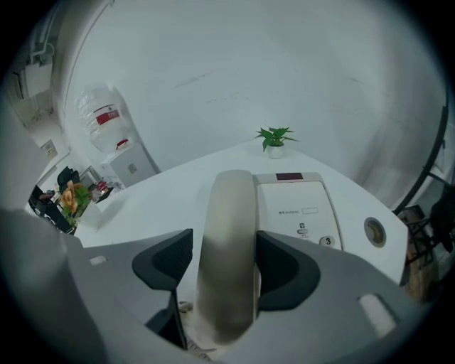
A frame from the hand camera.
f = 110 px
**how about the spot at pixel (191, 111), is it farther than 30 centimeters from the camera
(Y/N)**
Y

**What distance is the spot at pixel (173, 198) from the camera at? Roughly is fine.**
25 centimeters

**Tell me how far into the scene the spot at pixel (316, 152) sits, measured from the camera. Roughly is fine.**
44 centimeters

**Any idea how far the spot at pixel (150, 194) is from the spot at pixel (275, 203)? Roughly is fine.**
32 centimeters

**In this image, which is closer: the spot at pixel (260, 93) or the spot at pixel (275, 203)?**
the spot at pixel (275, 203)

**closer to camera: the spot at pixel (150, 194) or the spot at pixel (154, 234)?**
the spot at pixel (154, 234)

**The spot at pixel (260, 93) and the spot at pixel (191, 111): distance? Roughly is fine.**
33 centimeters

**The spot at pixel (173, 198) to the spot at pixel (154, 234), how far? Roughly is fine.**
10 centimeters

